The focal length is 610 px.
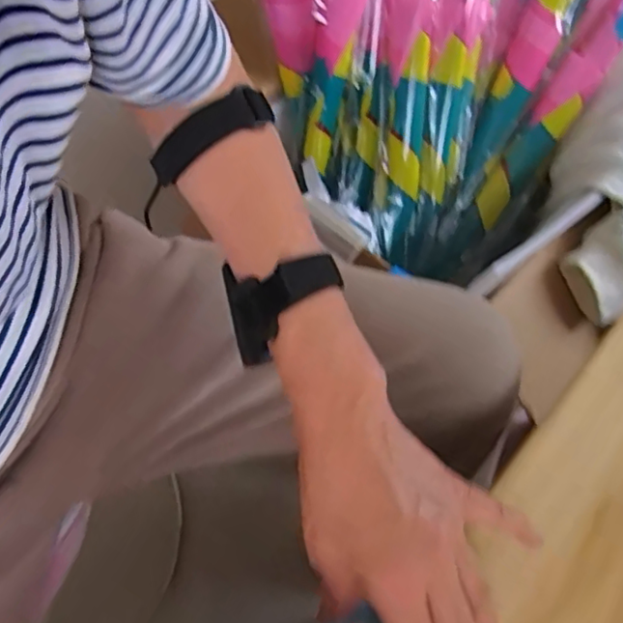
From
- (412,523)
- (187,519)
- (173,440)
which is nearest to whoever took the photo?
(412,523)

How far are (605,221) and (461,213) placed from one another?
0.219 meters

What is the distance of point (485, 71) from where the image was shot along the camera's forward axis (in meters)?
0.802

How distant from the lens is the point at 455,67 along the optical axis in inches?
30.74

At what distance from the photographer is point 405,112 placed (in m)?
0.789

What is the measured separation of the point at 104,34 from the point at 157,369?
0.251 m

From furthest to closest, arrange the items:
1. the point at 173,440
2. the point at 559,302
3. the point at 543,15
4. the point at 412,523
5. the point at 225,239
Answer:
the point at 543,15 → the point at 559,302 → the point at 173,440 → the point at 225,239 → the point at 412,523

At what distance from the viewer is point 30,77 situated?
239 mm

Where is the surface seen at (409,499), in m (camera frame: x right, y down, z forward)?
(0.050, 0.094, 0.325)

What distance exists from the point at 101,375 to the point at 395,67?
0.571 meters

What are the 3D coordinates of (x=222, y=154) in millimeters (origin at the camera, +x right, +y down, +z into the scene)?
(-52, -92, 346)

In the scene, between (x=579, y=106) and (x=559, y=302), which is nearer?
(x=559, y=302)

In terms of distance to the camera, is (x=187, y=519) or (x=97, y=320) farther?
(x=187, y=519)

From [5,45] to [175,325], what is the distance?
0.242 m

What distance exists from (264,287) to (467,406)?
0.223m

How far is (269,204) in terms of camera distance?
0.354m

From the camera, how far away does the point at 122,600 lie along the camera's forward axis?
719 mm

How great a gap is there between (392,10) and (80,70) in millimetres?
619

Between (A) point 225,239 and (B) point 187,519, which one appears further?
(B) point 187,519

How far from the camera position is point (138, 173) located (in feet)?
2.075

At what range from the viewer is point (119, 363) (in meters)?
0.439

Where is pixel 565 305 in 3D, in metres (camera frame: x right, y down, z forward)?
(0.294, -0.009, 0.706)

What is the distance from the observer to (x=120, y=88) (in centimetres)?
28.5
